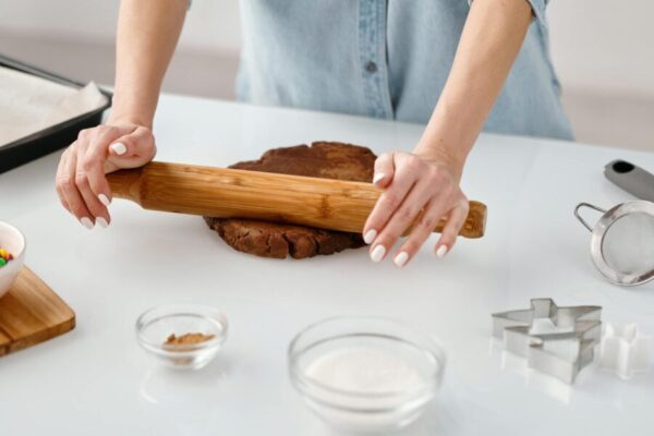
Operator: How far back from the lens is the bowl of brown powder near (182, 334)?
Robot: 132.3 cm
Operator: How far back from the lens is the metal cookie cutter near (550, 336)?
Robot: 131.4 cm
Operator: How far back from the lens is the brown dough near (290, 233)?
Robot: 147.6 cm
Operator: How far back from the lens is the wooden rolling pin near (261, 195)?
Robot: 148.4 cm
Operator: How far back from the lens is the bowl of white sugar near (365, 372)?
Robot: 121.9 cm
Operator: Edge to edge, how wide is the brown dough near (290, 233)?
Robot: 15.8 cm
